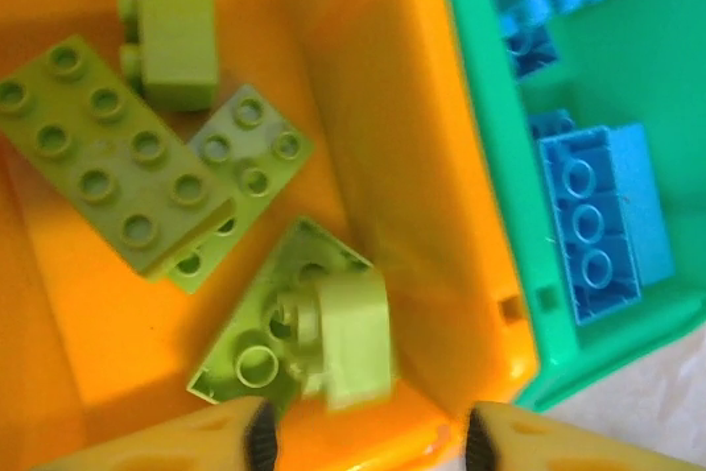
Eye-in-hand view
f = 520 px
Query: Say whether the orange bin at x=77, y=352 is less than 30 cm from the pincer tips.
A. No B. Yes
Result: B. Yes
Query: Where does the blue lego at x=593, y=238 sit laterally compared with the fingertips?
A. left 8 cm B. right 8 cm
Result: B. right 8 cm
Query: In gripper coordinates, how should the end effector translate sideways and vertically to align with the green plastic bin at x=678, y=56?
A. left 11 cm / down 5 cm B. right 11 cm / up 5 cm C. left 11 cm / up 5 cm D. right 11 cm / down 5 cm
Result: B. right 11 cm / up 5 cm
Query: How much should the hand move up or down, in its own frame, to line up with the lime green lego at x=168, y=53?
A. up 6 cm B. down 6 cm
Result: A. up 6 cm
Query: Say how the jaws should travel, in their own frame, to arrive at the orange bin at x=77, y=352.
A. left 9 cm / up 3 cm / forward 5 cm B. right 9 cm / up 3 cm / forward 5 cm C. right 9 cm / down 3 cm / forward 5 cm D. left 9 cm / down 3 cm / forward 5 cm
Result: D. left 9 cm / down 3 cm / forward 5 cm
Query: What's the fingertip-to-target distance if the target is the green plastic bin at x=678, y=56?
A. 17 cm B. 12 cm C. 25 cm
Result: A. 17 cm
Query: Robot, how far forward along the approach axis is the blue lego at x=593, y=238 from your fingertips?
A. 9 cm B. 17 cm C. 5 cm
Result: A. 9 cm
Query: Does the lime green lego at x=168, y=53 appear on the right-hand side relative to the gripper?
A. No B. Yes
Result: A. No
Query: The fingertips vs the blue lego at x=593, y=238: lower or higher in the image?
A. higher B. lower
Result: B. lower
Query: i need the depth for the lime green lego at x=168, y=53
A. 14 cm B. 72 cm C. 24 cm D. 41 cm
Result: A. 14 cm
